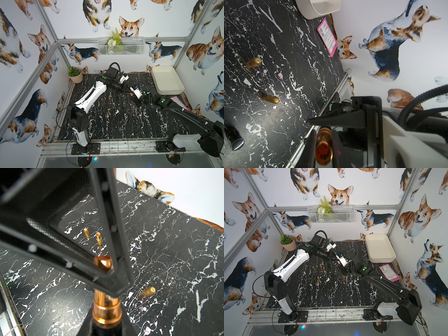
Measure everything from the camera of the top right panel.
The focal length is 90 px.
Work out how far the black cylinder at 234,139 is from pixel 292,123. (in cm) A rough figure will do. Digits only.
19

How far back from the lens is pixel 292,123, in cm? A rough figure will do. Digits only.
34

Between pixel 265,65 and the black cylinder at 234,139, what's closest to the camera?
black cylinder at 234,139

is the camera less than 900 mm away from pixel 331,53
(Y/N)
Y

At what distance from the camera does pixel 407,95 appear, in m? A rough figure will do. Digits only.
0.65

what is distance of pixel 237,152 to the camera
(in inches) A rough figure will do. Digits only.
8

